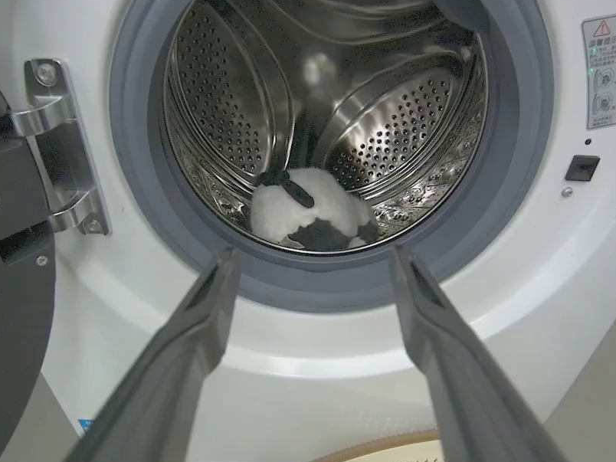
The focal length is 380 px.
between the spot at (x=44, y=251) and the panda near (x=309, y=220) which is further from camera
the panda near (x=309, y=220)

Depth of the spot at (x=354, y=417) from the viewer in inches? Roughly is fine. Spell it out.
eighteen inches

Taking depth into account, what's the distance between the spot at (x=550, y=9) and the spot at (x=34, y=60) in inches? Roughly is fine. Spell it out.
fourteen inches

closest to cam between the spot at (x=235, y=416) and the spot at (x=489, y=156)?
the spot at (x=489, y=156)

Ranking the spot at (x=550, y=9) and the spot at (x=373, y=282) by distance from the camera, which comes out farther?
the spot at (x=373, y=282)

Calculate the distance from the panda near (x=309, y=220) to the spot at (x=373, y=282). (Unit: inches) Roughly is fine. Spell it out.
five inches

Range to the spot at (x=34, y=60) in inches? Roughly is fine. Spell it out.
ten inches

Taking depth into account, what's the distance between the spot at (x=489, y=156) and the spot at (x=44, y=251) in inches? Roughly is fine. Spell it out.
fourteen inches

